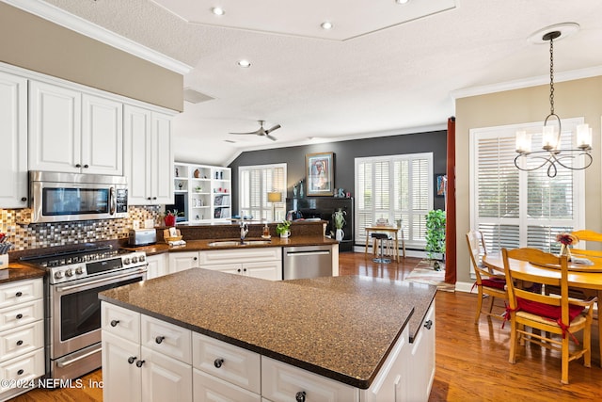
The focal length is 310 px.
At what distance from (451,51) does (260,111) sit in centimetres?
325

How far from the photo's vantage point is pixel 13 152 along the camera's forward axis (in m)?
2.37

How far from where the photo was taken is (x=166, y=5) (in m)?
2.40

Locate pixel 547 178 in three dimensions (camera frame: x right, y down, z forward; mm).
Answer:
(3084, -282, 3922)

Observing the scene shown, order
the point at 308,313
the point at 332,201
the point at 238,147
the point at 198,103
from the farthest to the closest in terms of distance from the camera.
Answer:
the point at 238,147 → the point at 332,201 → the point at 198,103 → the point at 308,313

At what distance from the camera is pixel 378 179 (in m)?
7.57

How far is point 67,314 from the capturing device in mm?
2404

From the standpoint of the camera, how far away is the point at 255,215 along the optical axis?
32.2 feet

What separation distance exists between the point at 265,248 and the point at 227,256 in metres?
0.44

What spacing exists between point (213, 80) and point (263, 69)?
0.77 metres

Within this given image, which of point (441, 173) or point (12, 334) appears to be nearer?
point (12, 334)

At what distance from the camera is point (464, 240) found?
14.6ft

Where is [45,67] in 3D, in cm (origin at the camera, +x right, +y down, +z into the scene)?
(-202, -106, 248)

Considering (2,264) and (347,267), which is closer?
(2,264)

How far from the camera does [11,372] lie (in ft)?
7.16

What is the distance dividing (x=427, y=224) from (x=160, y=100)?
16.8ft

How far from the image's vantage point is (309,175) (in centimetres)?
854

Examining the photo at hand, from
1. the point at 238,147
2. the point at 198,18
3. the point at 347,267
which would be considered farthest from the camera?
the point at 238,147

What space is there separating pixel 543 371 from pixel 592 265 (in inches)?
40.5

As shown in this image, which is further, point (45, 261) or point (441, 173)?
point (441, 173)

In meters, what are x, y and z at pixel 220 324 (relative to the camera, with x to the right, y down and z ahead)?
(-0.30, 0.47, 1.19)

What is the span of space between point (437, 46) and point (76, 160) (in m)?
3.53

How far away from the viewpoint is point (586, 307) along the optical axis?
2.59 metres
